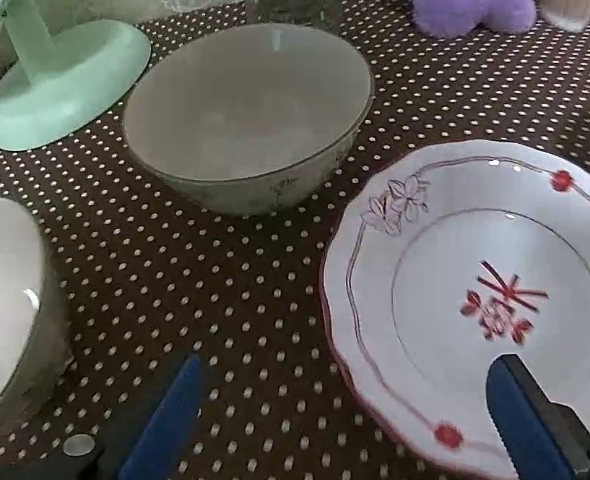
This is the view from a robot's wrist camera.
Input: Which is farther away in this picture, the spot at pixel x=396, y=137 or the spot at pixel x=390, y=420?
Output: The spot at pixel x=396, y=137.
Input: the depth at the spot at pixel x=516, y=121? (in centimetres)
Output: 27.5 centimeters.
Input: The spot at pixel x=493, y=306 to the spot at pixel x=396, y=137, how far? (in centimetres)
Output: 12.9 centimeters.
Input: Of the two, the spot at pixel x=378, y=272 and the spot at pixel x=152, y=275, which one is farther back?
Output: The spot at pixel x=152, y=275.
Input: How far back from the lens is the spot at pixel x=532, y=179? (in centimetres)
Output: 21.5 centimeters.
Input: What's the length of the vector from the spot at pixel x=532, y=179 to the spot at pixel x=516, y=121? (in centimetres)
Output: 8.3 centimeters.
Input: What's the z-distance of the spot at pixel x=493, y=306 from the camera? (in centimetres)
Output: 19.9 centimeters.
